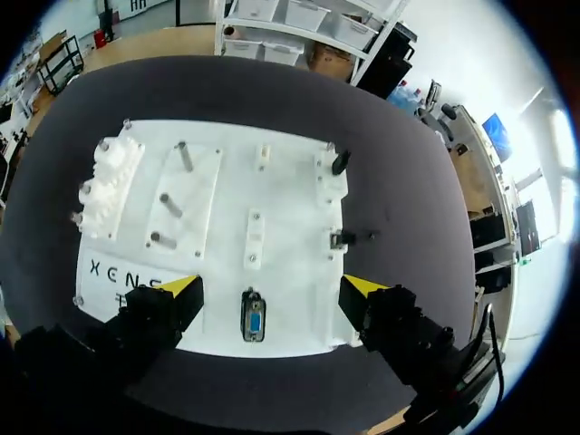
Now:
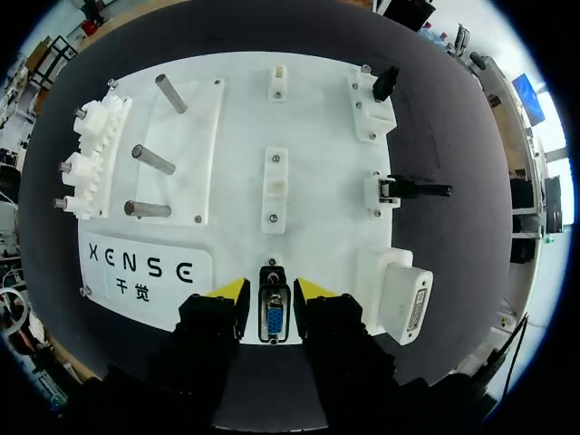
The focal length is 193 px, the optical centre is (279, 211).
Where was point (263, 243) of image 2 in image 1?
[244, 275]
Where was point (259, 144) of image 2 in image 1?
[245, 204]
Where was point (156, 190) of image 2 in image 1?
[165, 227]
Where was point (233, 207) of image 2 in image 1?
[224, 248]
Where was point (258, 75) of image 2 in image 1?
[248, 150]
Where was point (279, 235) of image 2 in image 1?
[256, 270]
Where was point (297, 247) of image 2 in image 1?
[269, 281]
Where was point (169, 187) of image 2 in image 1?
[176, 227]
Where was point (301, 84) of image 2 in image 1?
[279, 159]
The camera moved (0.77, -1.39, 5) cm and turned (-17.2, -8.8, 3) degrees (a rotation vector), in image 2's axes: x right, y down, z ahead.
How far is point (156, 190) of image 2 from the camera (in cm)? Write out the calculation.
Same point in image 1: (165, 227)
Lens distortion: too large to triangulate
Depth ~ 11.8 cm
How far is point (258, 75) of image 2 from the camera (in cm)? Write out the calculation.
Same point in image 1: (248, 150)
Lens distortion: too large to triangulate
Depth ~ 13.3 cm
